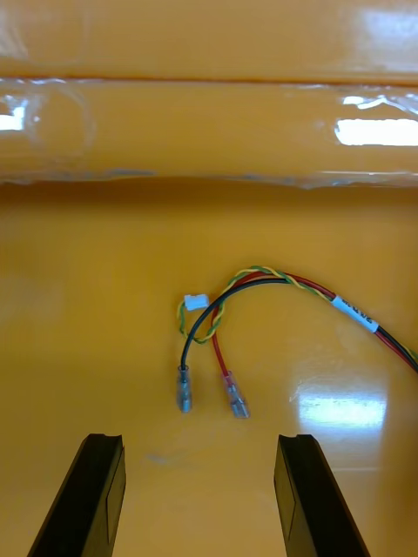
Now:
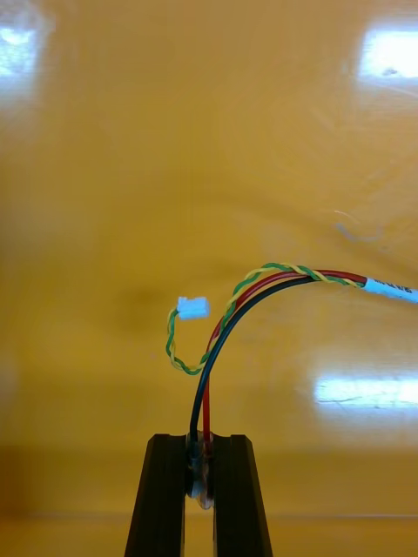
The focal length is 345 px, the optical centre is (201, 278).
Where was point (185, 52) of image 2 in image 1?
[22, 357]
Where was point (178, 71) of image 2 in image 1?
[20, 367]
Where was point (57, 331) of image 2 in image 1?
out of view
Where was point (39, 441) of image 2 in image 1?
out of view
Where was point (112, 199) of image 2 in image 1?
out of view
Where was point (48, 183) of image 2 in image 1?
out of view
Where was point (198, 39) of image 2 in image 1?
[30, 350]
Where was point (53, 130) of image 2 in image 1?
out of view
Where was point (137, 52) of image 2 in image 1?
out of view
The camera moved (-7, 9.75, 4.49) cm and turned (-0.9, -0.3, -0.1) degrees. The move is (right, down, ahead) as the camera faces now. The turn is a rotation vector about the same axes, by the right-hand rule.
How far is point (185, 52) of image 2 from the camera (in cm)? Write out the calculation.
Match in image 1: (22, 357)
Lens distortion: small
Corrected for the turn = (22, 357) rotated by (0.9, 0.3, 0.1) degrees = (25, 351)
Shift in y = 351 - 52 = 299 px
Pixels from centre = 351 - 278 = 73 px
Depth = (focal length · move down - pixels from centre · move ahead) / shift = (345 · 9.75 - 73 · 4.49) / 299 = (3363.75 - 327.77) / 299 = 3035.98 / 299 = 10.2 cm
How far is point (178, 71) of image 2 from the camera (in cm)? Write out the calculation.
Match in image 1: (20, 367)
Lens distortion: small
Corrected for the turn = (20, 367) rotated by (0.9, 0.3, 0.1) degrees = (23, 361)
Shift in y = 361 - 71 = 290 px
Pixels from centre = 361 - 278 = 83 px
Depth = (focal length · move down - pixels from centre · move ahead) / shift = (345 · 9.75 - 83 · 4.49) / 290 = (3363.75 - 372.67) / 290 = 2991.08 / 290 = 10.3 cm
